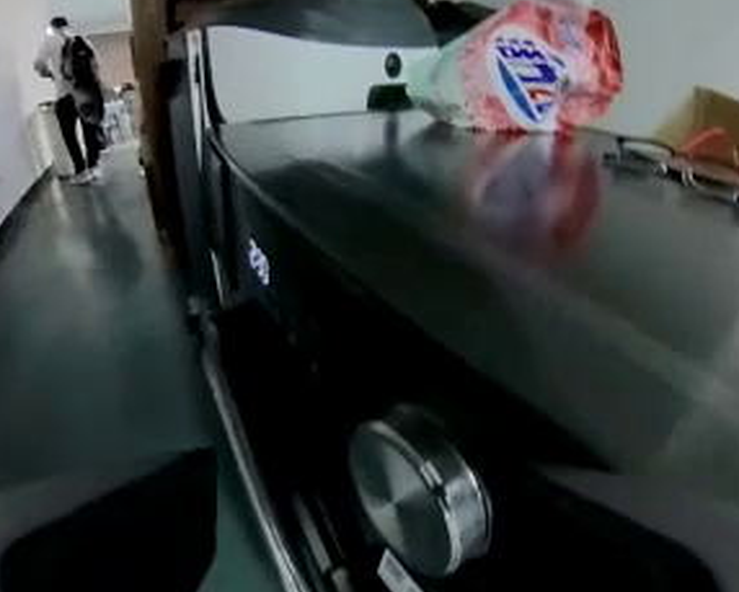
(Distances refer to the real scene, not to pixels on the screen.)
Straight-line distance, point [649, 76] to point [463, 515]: 157.2 cm.
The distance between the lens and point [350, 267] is 13.7 cm.
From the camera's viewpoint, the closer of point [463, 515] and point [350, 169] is point [463, 515].
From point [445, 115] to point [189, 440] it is 107.3 cm.
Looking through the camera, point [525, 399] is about 10.7 cm away.
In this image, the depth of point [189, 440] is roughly 104.2 cm.
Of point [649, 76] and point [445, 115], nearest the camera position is point [445, 115].
